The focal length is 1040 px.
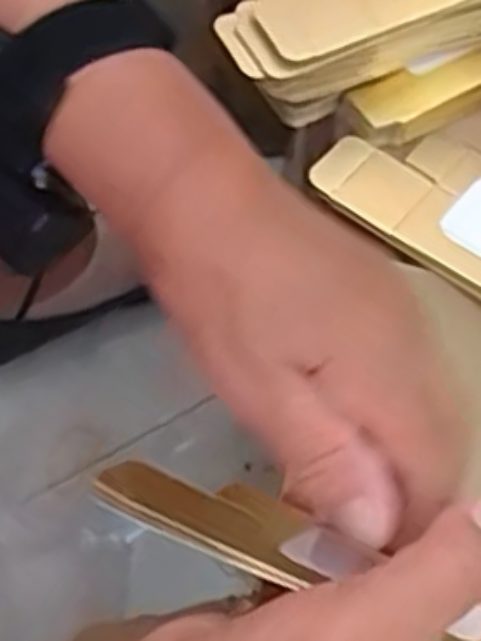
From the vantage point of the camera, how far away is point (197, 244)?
32.0 cm

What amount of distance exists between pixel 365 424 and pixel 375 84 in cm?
26.0

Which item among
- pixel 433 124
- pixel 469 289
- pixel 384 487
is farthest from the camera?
pixel 433 124

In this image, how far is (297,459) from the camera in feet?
1.06

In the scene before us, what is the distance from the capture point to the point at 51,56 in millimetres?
337

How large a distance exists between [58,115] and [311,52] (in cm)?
19.4

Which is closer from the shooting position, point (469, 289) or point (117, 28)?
point (117, 28)

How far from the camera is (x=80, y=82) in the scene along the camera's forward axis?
32.9 cm

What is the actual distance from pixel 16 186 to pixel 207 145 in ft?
0.26

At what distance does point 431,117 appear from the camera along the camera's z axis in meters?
0.54

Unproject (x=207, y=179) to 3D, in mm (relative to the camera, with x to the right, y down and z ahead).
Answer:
(-10, -44, 328)

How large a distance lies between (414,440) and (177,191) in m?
0.11

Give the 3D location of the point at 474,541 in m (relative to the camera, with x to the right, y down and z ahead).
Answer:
(0.071, 0.067, 0.317)

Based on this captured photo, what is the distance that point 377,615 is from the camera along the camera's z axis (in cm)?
29.6

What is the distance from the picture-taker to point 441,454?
337 millimetres

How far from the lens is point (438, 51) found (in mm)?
534

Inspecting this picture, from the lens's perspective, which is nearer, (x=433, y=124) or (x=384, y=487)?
(x=384, y=487)

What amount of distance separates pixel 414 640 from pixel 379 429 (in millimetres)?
66

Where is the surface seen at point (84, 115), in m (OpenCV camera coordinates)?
(-0.050, -0.065, 0.331)

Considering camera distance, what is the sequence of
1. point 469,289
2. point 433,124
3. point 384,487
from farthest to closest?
point 433,124, point 469,289, point 384,487

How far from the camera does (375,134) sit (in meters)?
0.53

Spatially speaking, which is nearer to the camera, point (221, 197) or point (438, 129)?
point (221, 197)

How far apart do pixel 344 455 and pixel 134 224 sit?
9.8 cm
